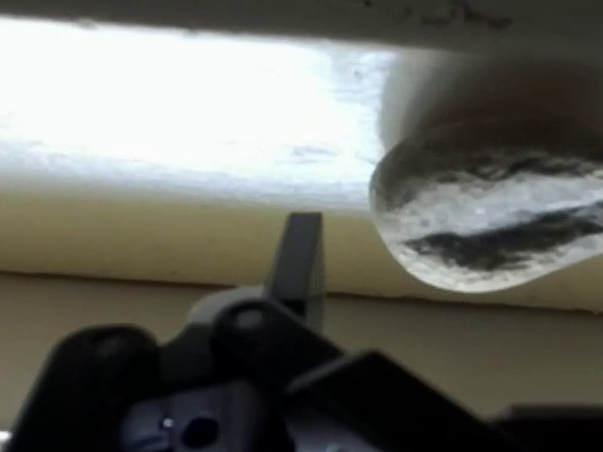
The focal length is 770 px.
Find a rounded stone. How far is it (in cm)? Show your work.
Position in the image: (509, 197)
Opposite edges: (509, 120), (527, 282)
Size in the image = √((527 − 509)² + (282 − 120)²) = 163 px
True size ≈ 3.5 cm
Depth = focal length × true size ÷ size in the image = 770 × 3.5 ÷ 163 = 16.5 cm
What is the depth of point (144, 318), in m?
0.209
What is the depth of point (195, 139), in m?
0.179
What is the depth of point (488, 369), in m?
0.204
